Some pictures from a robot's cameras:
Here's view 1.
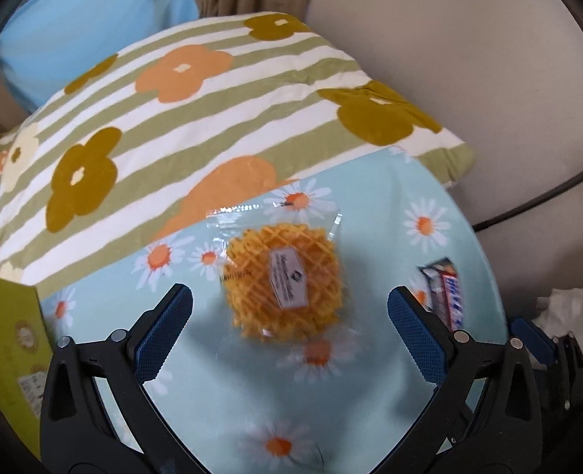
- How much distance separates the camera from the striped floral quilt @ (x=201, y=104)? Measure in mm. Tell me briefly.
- About 443 mm.
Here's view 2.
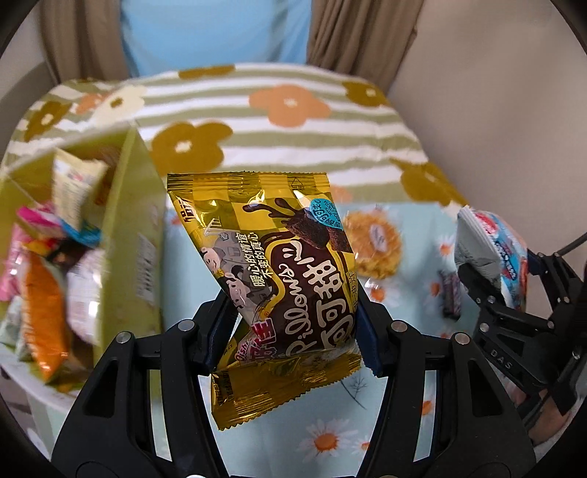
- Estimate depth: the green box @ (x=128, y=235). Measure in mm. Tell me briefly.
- I'd estimate 141 mm.
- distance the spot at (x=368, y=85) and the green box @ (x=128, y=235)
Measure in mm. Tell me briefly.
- Just about 1157 mm.
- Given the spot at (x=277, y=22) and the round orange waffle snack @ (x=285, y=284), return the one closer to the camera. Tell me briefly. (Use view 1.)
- The round orange waffle snack @ (x=285, y=284), by the look of it.
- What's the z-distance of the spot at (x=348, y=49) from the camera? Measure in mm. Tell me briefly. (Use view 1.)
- About 674 mm from the camera.
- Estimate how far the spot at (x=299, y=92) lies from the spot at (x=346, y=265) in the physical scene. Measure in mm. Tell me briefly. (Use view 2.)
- Around 873 mm, point to point.
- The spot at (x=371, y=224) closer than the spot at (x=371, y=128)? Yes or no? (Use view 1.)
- Yes
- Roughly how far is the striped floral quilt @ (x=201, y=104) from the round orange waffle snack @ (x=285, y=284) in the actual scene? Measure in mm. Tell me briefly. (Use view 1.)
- 494 mm
